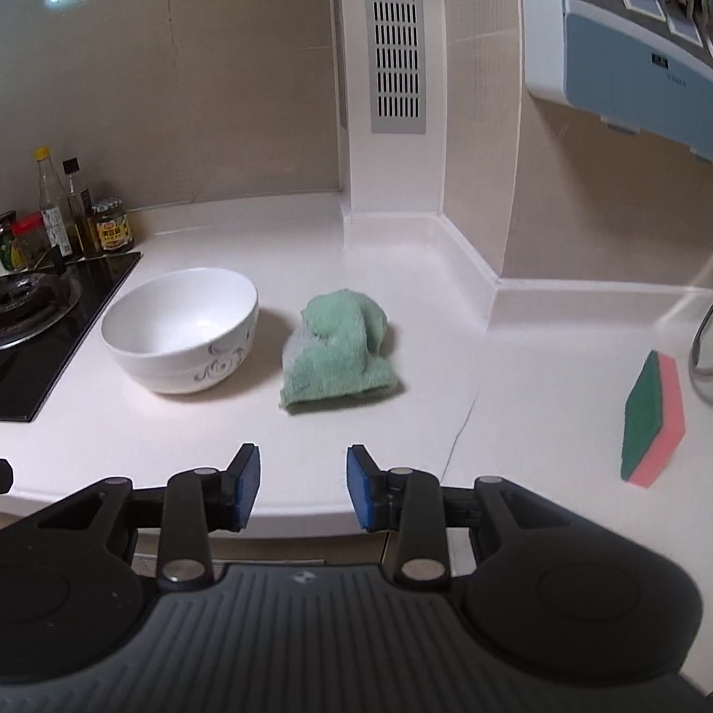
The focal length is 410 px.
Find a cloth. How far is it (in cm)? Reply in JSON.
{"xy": [343, 351], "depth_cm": 36.7}
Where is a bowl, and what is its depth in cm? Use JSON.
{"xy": [181, 328], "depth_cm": 46.2}
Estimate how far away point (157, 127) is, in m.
0.630
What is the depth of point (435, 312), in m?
0.478
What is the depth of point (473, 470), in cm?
30.1
